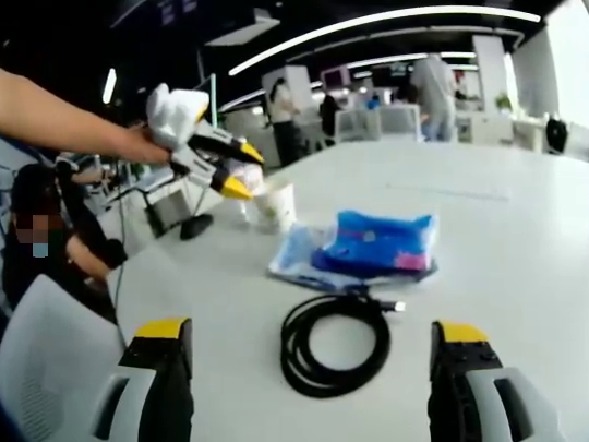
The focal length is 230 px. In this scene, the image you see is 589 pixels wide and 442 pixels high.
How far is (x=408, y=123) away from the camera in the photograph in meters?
1.905

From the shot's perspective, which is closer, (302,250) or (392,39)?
(302,250)

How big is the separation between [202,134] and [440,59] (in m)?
2.801

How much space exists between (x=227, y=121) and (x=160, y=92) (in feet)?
17.622

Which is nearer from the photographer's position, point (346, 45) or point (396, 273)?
point (396, 273)

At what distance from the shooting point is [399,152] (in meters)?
0.767

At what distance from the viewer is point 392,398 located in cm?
13.1

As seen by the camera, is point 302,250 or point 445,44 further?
point 445,44

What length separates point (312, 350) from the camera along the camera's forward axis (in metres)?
0.195

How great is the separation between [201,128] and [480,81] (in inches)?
230.80

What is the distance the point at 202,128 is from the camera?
310 mm

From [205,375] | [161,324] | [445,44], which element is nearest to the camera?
[161,324]

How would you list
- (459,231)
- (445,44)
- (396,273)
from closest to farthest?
(396,273) → (459,231) → (445,44)

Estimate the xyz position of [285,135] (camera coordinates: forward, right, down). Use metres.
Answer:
(3.456, -0.155, -1.332)

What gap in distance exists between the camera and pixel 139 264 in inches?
17.22

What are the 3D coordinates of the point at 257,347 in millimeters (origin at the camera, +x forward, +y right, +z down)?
(211, -39, 130)

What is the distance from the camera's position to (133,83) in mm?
3118

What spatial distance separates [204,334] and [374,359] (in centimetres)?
19.2

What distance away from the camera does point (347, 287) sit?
25.3 cm

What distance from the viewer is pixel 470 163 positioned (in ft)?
1.768

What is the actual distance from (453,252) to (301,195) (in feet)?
1.268

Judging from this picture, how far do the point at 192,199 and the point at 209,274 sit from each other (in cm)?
172.9

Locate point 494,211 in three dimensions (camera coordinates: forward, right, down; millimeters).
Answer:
(304, 363, -18)
